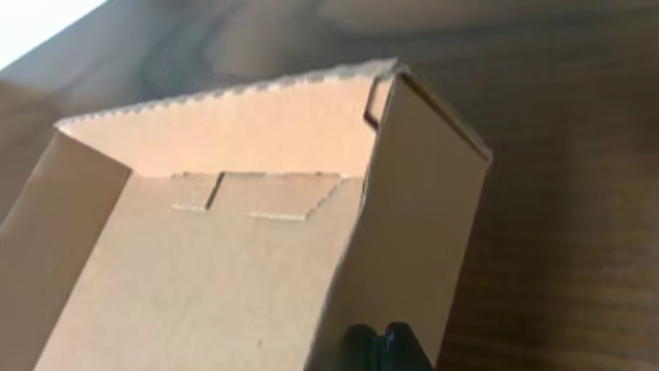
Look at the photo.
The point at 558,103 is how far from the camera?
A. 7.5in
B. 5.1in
A
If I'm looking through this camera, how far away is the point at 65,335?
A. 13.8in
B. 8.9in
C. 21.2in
B
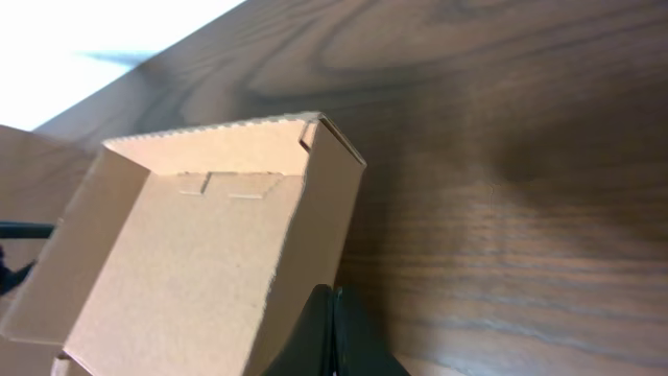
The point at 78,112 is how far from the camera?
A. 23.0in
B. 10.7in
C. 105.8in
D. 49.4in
A
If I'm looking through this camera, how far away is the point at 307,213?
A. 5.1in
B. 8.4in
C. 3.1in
A
